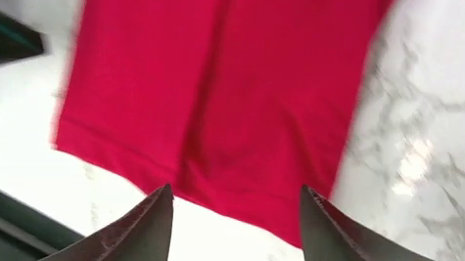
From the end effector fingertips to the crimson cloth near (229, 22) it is 126 mm.
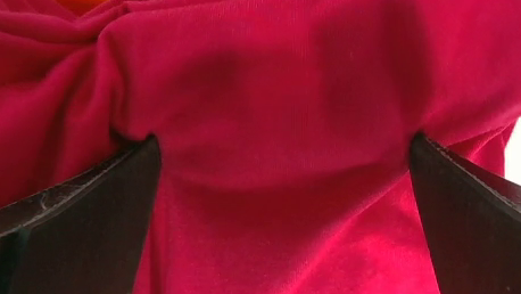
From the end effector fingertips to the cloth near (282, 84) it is 25 mm.
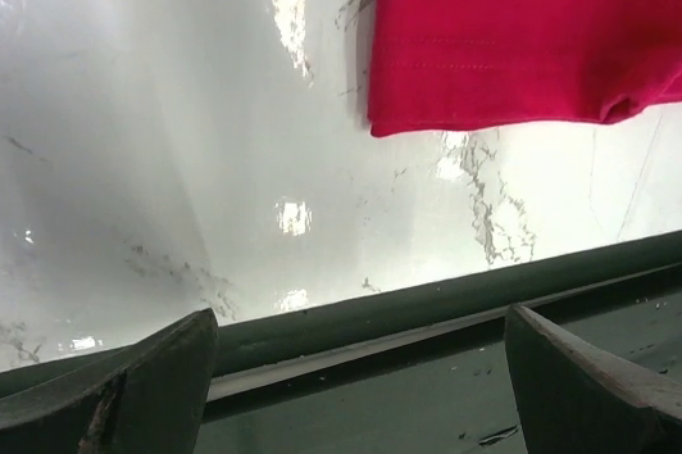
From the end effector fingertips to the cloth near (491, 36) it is 92 mm.
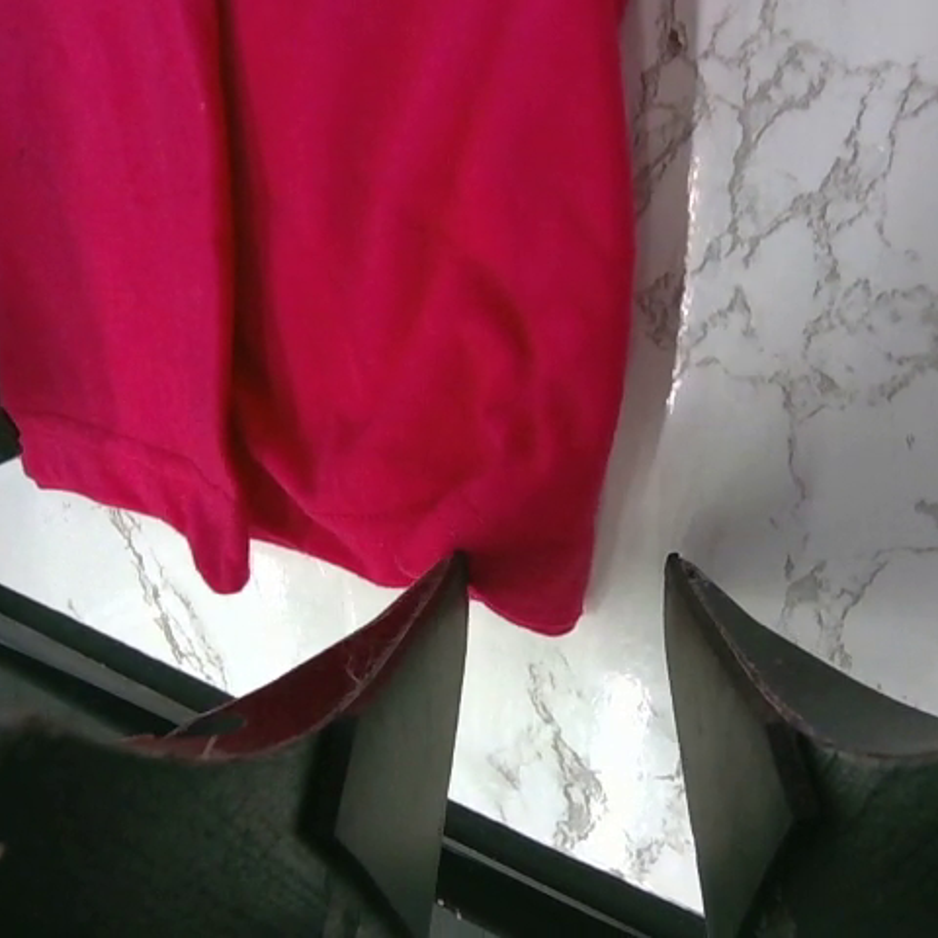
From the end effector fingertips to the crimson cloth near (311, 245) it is 88 mm.
